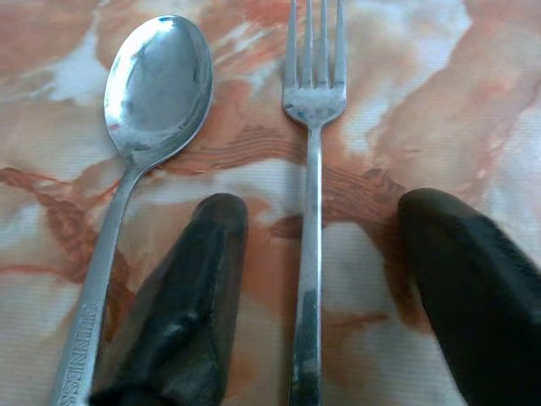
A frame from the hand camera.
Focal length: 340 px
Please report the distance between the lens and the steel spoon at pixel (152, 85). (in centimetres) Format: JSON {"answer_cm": 11.7}
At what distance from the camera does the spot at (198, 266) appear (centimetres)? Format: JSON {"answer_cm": 6.6}
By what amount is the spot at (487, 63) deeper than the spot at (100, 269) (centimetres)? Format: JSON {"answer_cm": 3.0}
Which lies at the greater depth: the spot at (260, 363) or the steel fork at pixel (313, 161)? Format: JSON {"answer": "steel fork at pixel (313, 161)"}
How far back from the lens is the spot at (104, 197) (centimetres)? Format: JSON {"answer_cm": 11.4}
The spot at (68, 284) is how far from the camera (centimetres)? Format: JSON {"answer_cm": 10.2}
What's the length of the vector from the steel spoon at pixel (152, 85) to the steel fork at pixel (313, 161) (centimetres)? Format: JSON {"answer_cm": 6.1}
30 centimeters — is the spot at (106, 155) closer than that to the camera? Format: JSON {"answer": true}
